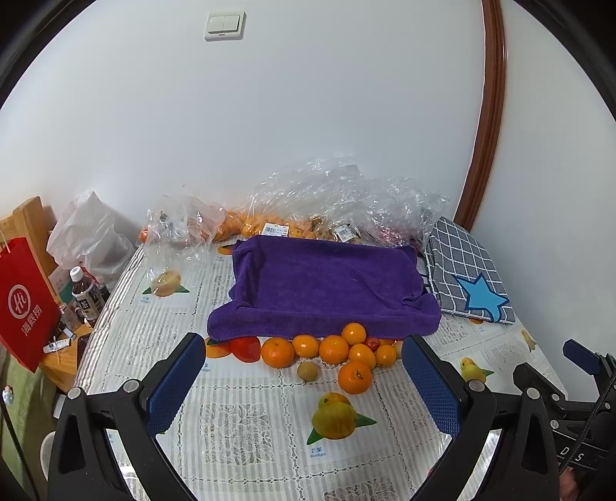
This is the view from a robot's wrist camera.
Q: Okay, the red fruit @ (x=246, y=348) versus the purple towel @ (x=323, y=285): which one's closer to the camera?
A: red fruit
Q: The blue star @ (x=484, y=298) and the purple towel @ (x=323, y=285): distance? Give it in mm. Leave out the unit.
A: 370
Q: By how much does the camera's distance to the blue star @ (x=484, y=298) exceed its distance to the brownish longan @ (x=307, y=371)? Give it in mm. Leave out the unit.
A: 148
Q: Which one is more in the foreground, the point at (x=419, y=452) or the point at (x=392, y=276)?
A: point at (x=419, y=452)
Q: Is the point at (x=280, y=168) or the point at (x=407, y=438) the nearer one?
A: point at (x=407, y=438)
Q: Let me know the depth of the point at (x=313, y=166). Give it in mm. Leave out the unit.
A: 544
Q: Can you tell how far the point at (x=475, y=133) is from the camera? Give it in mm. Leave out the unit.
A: 542
